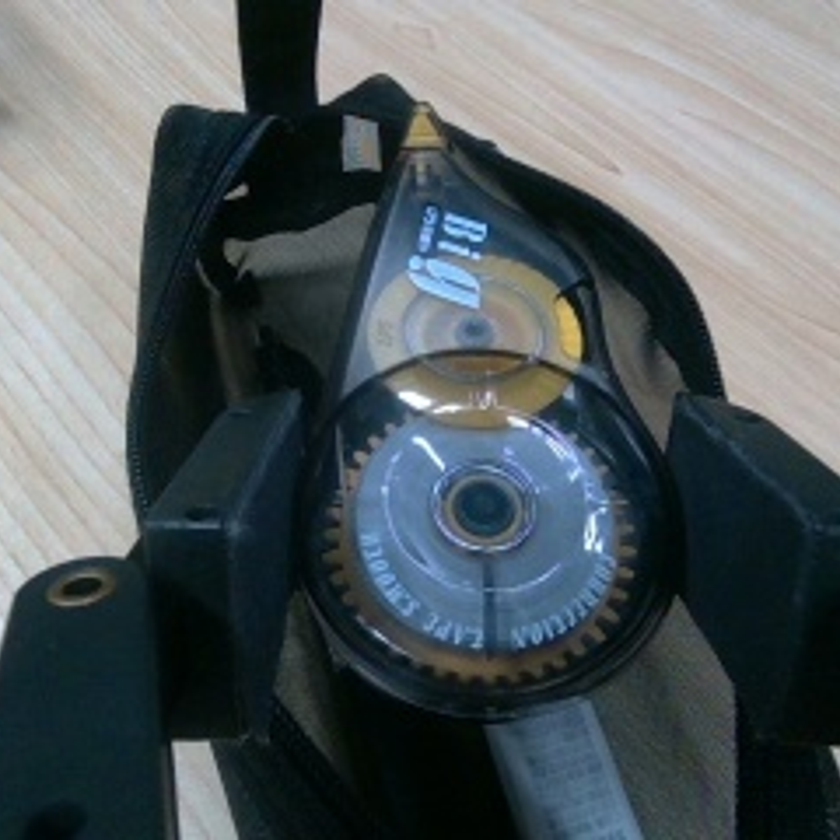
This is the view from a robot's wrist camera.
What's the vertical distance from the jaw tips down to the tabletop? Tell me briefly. The drop is 7.2 centimeters.
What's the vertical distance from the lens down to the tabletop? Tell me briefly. The camera is at 17.0 centimeters.
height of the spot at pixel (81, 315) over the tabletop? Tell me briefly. It's 0.0 centimeters up.
